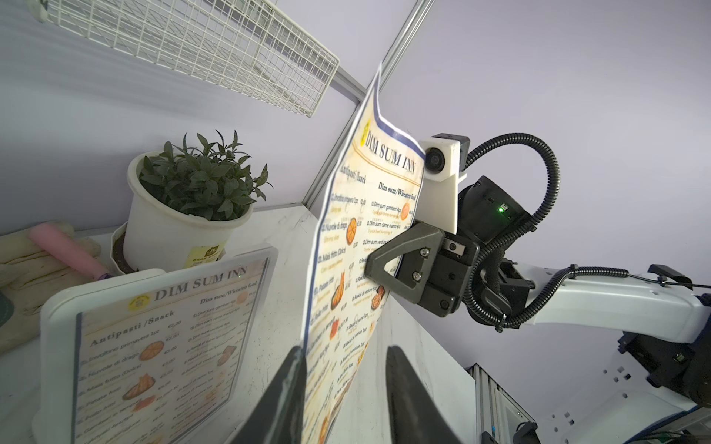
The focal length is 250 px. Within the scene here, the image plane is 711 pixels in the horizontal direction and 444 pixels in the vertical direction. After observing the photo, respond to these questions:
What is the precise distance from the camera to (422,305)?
0.743 ft

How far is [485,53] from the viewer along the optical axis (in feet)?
2.099

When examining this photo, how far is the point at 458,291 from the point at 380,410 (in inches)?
13.76

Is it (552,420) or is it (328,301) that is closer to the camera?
(328,301)

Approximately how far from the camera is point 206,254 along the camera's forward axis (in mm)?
384

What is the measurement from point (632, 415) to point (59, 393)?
59.2cm

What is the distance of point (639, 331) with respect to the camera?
0.971 feet

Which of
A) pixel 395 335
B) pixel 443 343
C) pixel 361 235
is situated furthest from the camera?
pixel 443 343

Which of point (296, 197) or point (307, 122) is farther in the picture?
point (296, 197)

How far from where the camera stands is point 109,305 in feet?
0.498

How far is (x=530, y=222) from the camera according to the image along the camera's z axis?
25.7 centimetres

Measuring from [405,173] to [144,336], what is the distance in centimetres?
22.0

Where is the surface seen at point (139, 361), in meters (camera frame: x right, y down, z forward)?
(-0.157, 0.100, 0.186)

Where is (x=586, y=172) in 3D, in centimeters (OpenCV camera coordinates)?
(55.5, -10.2, 58.1)

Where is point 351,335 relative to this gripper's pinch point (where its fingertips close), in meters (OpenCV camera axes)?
(0.001, 0.028, 0.084)

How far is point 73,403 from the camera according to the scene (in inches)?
6.17

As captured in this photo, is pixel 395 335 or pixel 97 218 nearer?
pixel 97 218

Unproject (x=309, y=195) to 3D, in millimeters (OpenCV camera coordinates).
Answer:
(-148, -80, 904)

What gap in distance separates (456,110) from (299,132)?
43.3 centimetres

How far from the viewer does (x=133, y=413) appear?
0.660 feet

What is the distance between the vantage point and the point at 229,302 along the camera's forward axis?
0.793 ft

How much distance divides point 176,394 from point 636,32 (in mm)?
964

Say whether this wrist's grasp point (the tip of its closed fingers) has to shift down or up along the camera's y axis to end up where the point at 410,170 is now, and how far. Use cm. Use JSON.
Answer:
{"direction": "up", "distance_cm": 8.4}

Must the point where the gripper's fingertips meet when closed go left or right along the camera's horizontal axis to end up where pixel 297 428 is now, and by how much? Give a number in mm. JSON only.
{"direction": "left", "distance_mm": 17}

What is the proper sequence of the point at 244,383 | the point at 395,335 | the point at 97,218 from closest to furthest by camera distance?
the point at 244,383, the point at 97,218, the point at 395,335

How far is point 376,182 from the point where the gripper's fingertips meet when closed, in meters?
0.097

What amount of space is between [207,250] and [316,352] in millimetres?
327
